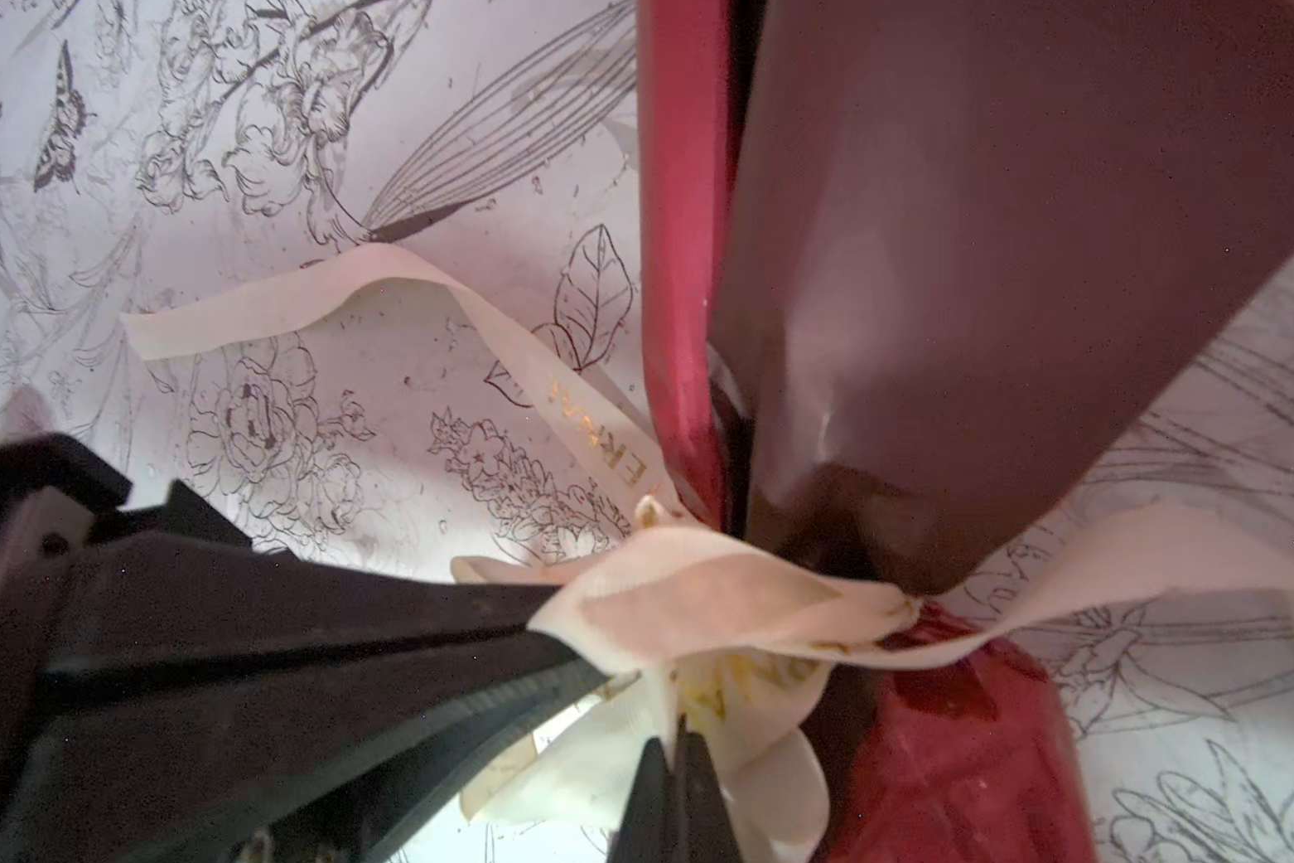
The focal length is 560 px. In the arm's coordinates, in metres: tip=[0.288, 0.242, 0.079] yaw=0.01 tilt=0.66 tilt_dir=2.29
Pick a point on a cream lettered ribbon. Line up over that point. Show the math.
Cream lettered ribbon: pixel (731, 630)
Going straight down, the gripper lands at: (776, 646)
Offset right in the picture ~ 0.014 m (measured parallel to the ground, though from here the point appears left of the landing spot)
Offset up in the picture ~ 0.025 m
Picture right, in the arm's axes = (cos(yaw), sin(yaw)) = (cos(0.01), sin(0.01)) = (1.000, 0.010)
Picture up, in the arm's axes = (-sin(yaw), cos(yaw)) = (-0.010, 1.000)
Move = offset right * picture right + offset up * picture up = 0.014 * (1.000, 0.010) + 0.025 * (-0.010, 1.000) = (0.014, 0.025) m
Goal = tip + move = (0.288, 0.242) + (0.014, 0.025) = (0.302, 0.267) m
Distance to move = sqrt(0.014**2 + 0.025**2) = 0.029 m
Already lined up (within 0.02 m)? 0.029 >= 0.02, so no
